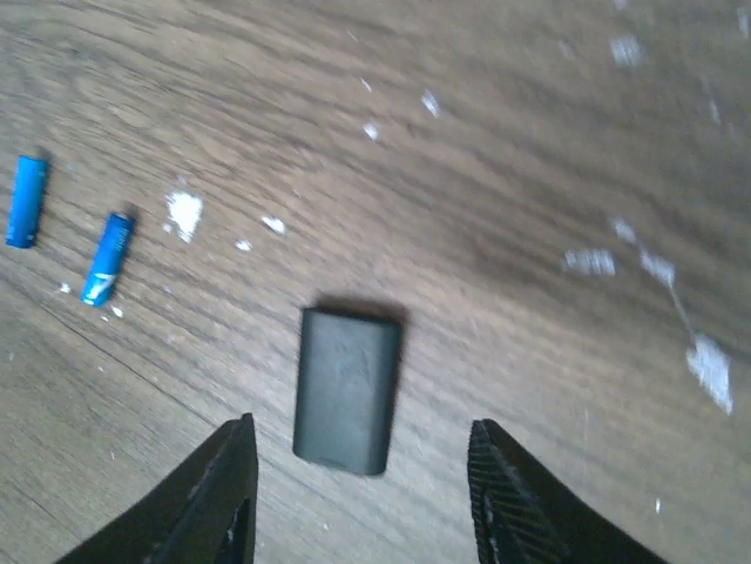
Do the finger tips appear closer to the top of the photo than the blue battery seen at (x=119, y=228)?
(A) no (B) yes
A
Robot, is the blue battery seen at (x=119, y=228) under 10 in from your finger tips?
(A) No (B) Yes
B
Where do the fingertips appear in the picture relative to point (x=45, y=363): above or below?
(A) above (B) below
B
